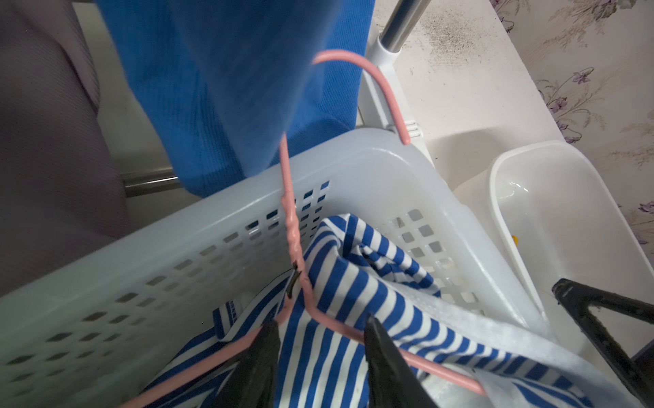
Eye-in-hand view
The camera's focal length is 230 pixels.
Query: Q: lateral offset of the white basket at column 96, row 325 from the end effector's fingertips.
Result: left by 9.3 centimeters
